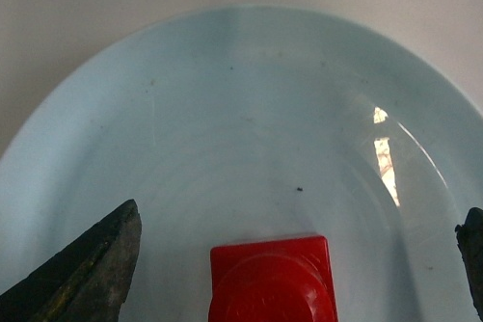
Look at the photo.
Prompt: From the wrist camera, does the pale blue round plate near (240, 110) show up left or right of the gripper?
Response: left

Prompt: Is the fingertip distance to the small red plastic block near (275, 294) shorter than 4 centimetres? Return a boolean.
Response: true

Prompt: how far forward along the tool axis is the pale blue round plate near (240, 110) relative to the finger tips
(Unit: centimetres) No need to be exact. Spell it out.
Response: five centimetres

